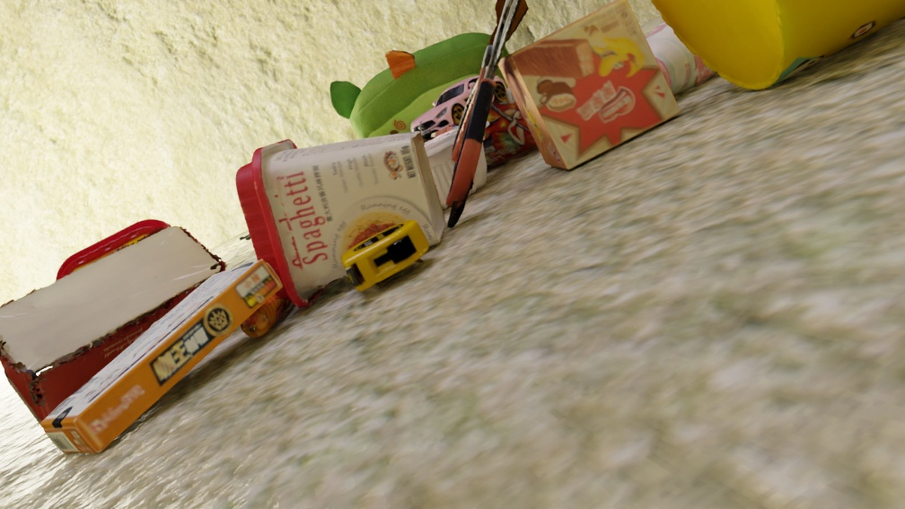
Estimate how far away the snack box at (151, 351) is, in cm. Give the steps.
Edge pixels: (58, 448), (269, 264)
Physical size ≈ 17.7 cm
Apparent size = √((269 - 58)² + (448 - 264)²) = 280 px
Focal length ≈ 820 px
Distance = focal length · physical size / apparent size = 820 · 17.7 / 280 = 51.8 cm
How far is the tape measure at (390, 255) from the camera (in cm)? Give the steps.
Edge pixels: (347, 274), (423, 233)
Physical size ≈ 5.5 cm
Apparent size = √((423 - 347)² + (274 - 233)²) = 86 px
Distance = focal length · physical size / apparent size = 820 · 5.5 / 86 = 52.4 cm
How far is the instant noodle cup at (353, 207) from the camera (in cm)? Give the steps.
Edge pixels: (250, 237), (435, 182)
Physical size ≈ 13.9 cm
Apparent size = √((435 - 250)² + (237 - 182)²) = 193 px
Distance = focal length · physical size / apparent size = 820 · 13.9 / 193 = 59.1 cm
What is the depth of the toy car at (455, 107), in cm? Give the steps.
Edge pixels: (410, 125), (503, 81)
Physical size ≈ 9.6 cm
Apparent size = √((503 - 410)² + (125 - 81)²) = 103 px
Distance = focal length · physical size / apparent size = 820 · 9.6 / 103 = 76.4 cm
